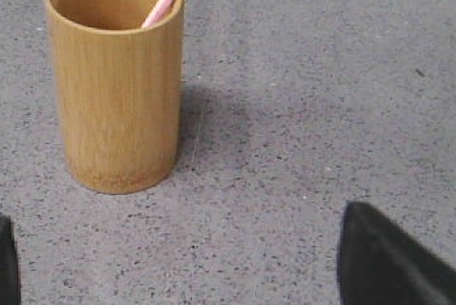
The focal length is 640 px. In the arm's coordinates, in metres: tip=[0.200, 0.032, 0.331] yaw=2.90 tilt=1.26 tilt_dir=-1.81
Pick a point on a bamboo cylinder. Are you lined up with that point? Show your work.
Bamboo cylinder: pixel (115, 70)
Where the gripper would land if it went straight down: below the image
Gap right in the image ≈ -0.037 m
Gap up in the image ≈ 0.202 m
Image right, in the arm's axes = (cos(yaw), sin(yaw)) = (cos(2.90), sin(2.90)) = (-0.971, 0.239)
Image up, in the arm's axes = (-sin(yaw), cos(yaw)) = (-0.239, -0.971)
Move = gap right · image right + gap up · image up = -0.037 · (-0.971, 0.239) + 0.202 · (-0.239, -0.971) = (-0.012, -0.205) m
New position = tip + move = (0.200, 0.032) + (-0.012, -0.205) = (0.188, -0.173) m
Distance to move = √((-0.012)² + (-0.205)²) = 0.205 m
Lined up (within 0.02 m)? 0.205 ≥ 0.02, so no
